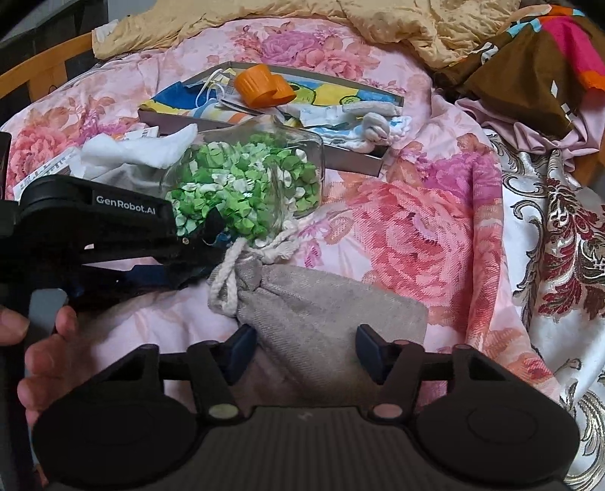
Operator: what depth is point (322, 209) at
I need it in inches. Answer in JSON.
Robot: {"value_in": 9.2}
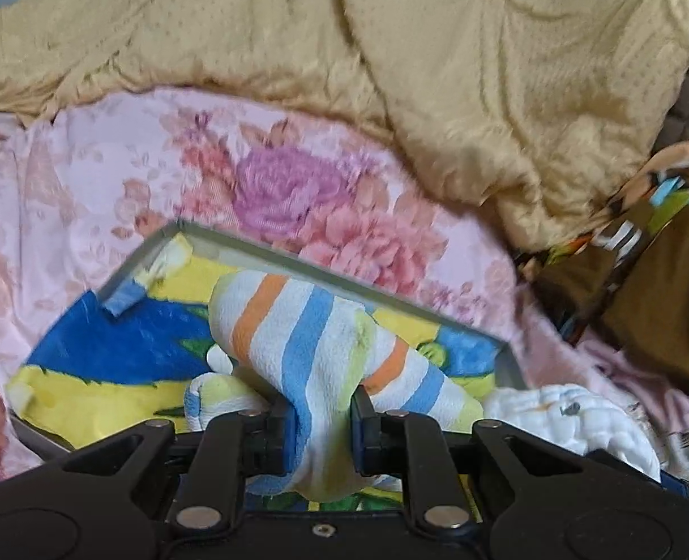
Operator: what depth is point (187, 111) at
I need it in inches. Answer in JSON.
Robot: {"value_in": 17.4}
